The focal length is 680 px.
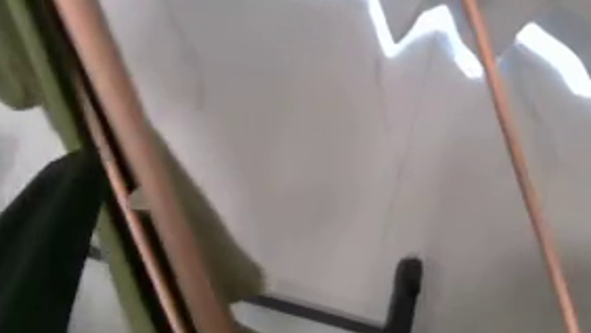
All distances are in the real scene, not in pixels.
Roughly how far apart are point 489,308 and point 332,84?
46.7 cm

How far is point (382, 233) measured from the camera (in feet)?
3.730

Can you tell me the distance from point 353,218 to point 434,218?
145 mm

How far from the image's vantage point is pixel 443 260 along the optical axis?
44.90 inches

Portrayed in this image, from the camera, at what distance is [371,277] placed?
1113 millimetres

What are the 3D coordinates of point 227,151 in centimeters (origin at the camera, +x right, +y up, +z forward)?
(-11.3, 2.4, 113.2)

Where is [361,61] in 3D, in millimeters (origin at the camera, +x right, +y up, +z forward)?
(117, 186, 1209)

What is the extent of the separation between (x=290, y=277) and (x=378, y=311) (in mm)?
154

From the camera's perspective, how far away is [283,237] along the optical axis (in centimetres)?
110.7

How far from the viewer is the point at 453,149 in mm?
1197

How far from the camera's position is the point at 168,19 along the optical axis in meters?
1.175

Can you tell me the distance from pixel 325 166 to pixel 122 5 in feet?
1.456

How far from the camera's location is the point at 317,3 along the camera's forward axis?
1.221 m

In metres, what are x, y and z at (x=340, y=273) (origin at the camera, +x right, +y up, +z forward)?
(0.074, -0.174, 1.106)

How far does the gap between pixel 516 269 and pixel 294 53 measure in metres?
0.536

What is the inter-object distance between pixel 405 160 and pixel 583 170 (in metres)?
0.336

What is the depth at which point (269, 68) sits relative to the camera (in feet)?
3.872

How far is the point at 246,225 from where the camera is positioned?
1.103 metres
